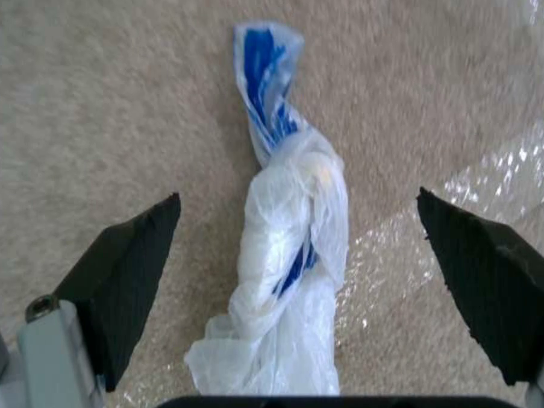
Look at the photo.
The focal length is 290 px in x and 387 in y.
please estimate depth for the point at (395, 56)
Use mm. about 187 mm
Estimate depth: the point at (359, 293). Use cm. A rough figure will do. about 17 cm
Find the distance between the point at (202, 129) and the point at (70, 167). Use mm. about 71 mm
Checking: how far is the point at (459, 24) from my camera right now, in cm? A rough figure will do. about 20 cm
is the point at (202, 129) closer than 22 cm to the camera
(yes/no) yes
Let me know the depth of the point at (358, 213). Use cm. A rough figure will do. about 18 cm
